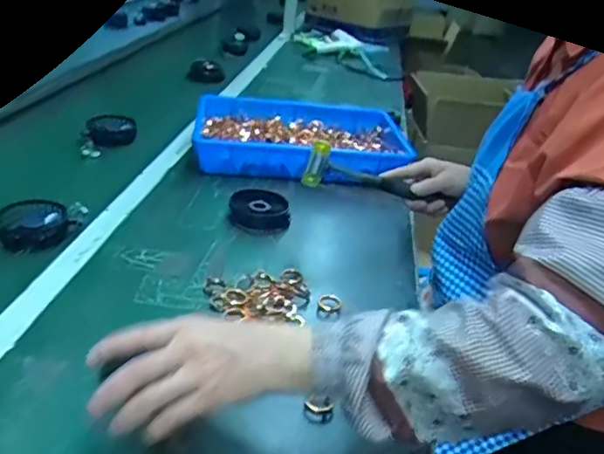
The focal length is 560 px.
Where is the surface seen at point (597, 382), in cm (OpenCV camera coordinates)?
(20.7, 10.9, 39.5)

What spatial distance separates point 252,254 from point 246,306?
0.105 meters

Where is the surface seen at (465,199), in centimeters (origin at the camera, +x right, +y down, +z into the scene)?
(19.2, -3.2, 66.2)

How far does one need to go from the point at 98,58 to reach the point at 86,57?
0.052 m

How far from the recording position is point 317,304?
25.01 inches

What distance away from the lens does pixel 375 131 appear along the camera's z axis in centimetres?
109.1

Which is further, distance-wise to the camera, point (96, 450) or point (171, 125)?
point (171, 125)

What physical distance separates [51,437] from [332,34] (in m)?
1.696

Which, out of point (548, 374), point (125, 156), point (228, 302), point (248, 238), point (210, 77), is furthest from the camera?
point (210, 77)

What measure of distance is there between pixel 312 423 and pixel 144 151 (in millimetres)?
652

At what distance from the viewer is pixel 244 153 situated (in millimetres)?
885

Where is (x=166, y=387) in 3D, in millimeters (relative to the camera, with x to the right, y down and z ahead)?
(-101, 119, 420)

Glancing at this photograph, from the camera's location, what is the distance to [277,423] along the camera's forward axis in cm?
50.4

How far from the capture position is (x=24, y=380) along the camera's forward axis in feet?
1.623

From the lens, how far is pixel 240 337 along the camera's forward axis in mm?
448

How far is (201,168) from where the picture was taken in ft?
2.996

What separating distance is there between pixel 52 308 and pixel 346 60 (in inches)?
51.92

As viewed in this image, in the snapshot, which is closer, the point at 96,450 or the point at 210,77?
the point at 96,450

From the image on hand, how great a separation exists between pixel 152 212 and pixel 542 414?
0.554 m

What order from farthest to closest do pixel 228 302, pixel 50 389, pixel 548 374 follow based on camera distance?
pixel 228 302 → pixel 50 389 → pixel 548 374

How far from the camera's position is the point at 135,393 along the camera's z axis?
16.60 inches

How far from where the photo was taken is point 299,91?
139.7 cm

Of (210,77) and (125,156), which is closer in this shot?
(125,156)
